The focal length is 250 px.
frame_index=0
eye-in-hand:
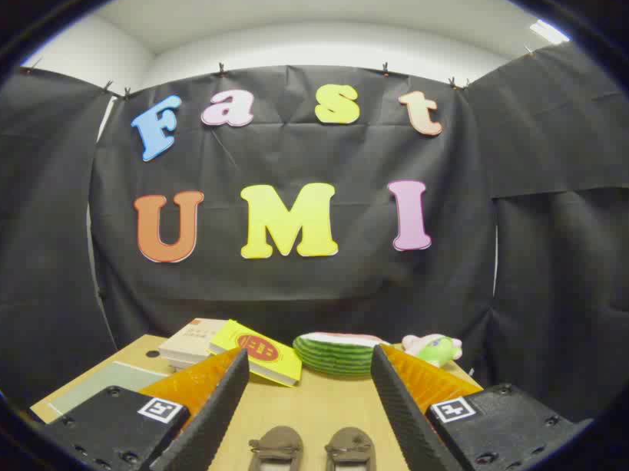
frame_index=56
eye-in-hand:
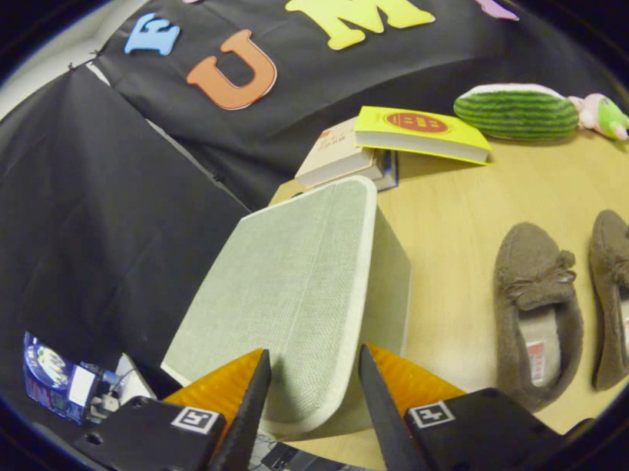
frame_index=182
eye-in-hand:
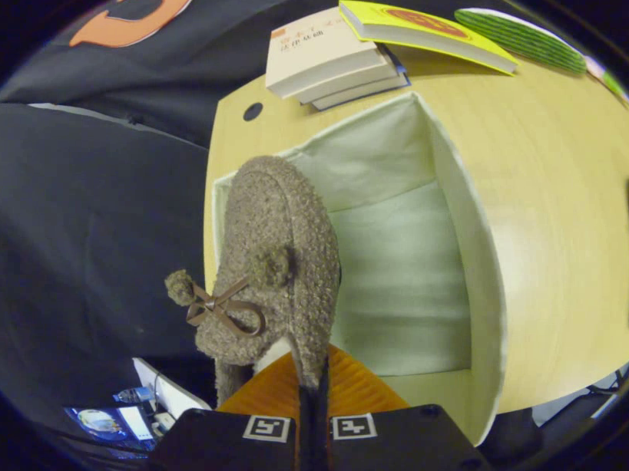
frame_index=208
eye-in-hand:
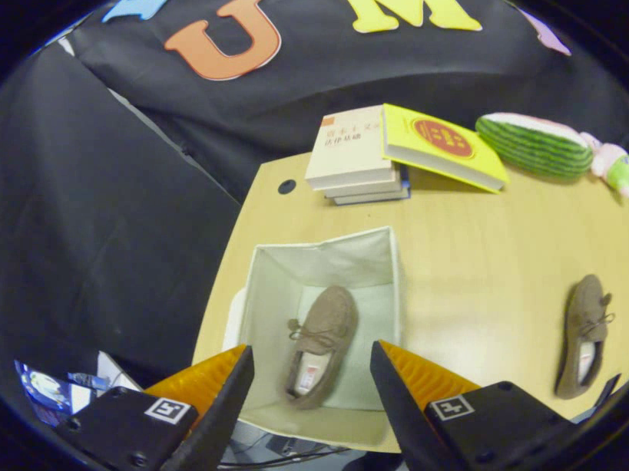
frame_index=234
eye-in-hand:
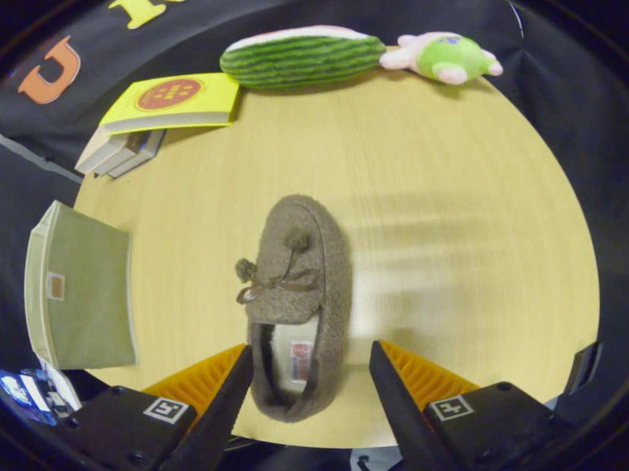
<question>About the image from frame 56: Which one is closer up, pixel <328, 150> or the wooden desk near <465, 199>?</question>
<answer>wooden desk near <465, 199></answer>
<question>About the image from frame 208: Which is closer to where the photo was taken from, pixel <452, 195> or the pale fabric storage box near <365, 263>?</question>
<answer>pale fabric storage box near <365, 263></answer>
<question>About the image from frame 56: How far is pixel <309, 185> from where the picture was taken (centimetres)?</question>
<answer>55.4</answer>
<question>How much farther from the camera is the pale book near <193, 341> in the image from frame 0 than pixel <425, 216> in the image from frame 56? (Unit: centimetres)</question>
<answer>20.8</answer>
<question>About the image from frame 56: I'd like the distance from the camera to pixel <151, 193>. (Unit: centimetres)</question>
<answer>83.9</answer>
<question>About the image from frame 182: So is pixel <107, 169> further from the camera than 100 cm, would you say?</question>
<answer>No</answer>
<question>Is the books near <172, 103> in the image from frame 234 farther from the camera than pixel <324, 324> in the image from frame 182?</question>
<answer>Yes</answer>
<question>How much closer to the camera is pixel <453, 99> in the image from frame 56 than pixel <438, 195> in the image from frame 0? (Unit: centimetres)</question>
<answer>39.5</answer>
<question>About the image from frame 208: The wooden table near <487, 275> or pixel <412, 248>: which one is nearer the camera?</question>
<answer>wooden table near <487, 275></answer>
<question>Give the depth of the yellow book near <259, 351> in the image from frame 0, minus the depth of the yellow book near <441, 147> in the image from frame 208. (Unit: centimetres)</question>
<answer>22.0</answer>
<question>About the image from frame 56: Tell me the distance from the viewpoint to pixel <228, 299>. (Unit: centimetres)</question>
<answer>22.2</answer>
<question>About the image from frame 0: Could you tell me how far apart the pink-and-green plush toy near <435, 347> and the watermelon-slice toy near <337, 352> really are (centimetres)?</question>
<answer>27.8</answer>
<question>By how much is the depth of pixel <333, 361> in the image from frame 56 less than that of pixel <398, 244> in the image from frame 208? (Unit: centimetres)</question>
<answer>33.1</answer>
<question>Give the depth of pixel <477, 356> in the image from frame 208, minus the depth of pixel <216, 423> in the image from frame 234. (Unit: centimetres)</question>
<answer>21.0</answer>
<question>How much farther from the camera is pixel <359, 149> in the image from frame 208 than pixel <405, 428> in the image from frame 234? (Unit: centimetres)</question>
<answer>40.6</answer>
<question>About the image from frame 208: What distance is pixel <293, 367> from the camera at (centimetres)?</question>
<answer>34.4</answer>
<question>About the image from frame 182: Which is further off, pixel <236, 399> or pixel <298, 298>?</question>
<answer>pixel <298, 298></answer>
